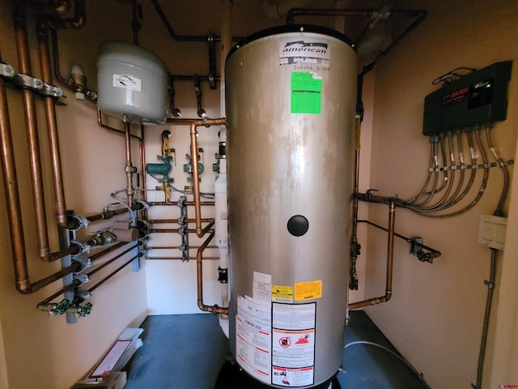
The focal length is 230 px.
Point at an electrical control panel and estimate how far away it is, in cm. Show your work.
Position in the image: (469, 100)
Endpoints: (422, 126), (510, 79)
Size in pixels = √((510 - 422)² + (126 - 79)²) = 100 px
Physical size ≈ 40.7 cm
Distance = focal length · physical size / size in pixels = 230 · 40.7 / 100 = 93.6 cm
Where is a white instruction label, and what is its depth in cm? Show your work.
Position in the image: (253, 338)
Endpoints: (248, 297), (259, 380)
Size in pixels = √((259 - 248)² + (380 - 297)²) = 84 px
Physical size ≈ 32.4 cm
Distance = focal length · physical size / size in pixels = 230 · 32.4 / 84 = 88.7 cm
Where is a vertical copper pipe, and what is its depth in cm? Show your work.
Position in the image: (32, 132)
Endpoints: (18, 6), (44, 256)
Size in pixels = √((44 - 18)² + (256 - 6)²) = 251 px
Physical size ≈ 96.7 cm
Distance = focal length · physical size / size in pixels = 230 · 96.7 / 251 = 88.6 cm
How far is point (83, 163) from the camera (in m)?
1.200
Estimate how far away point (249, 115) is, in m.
0.816
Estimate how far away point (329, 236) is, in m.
0.837
